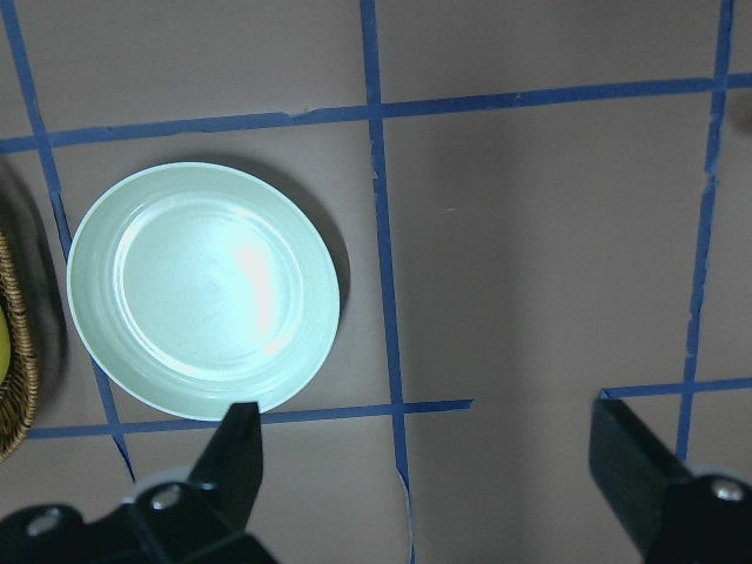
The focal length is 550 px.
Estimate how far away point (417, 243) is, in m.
0.412
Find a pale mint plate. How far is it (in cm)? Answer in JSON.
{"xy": [205, 293], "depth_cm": 41.7}
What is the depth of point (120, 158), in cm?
39.3
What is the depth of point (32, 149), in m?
0.392
